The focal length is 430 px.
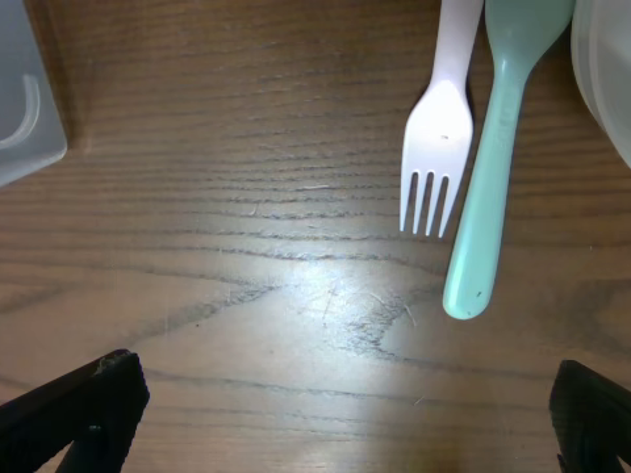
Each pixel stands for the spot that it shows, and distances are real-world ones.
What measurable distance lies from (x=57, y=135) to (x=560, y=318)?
9.38 inches

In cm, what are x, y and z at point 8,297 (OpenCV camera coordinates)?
(-16.0, 3.2, 23.2)

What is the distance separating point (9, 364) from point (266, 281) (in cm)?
16.6

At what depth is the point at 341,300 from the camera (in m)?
0.200

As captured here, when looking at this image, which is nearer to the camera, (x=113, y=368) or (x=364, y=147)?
(x=113, y=368)

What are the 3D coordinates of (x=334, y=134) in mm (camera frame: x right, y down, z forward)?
(8, -41, 172)

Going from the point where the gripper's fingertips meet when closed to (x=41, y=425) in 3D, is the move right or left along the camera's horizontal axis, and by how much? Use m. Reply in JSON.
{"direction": "left", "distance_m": 0.050}

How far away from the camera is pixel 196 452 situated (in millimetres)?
256

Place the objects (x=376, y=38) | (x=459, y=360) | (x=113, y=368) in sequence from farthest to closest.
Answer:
(x=459, y=360) → (x=376, y=38) → (x=113, y=368)

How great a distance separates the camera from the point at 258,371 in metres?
0.225

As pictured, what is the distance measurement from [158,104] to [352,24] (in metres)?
0.085

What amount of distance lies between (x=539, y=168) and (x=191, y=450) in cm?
24.2

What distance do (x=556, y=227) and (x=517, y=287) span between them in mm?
31

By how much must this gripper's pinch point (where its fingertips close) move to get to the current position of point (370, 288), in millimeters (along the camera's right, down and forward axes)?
(20, -11, 101)

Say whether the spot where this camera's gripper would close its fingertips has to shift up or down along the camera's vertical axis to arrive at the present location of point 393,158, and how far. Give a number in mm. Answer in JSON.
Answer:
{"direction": "up", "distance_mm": 66}

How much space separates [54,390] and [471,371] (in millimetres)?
180

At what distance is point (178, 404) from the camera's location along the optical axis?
0.243 meters

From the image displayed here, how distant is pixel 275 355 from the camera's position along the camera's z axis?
0.719 feet

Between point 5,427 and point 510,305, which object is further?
point 510,305

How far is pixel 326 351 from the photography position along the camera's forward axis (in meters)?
0.213

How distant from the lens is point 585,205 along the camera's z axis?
16.6 cm

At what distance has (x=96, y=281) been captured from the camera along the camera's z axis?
0.720 feet

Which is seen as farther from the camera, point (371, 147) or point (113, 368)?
point (371, 147)

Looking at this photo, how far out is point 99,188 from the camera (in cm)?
19.9

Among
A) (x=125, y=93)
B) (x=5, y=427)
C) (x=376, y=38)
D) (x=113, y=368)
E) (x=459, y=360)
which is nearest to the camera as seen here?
(x=5, y=427)

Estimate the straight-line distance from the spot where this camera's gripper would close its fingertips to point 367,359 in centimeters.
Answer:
12.1

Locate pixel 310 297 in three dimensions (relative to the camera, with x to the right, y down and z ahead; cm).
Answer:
(-0.2, 2.9, 20.3)
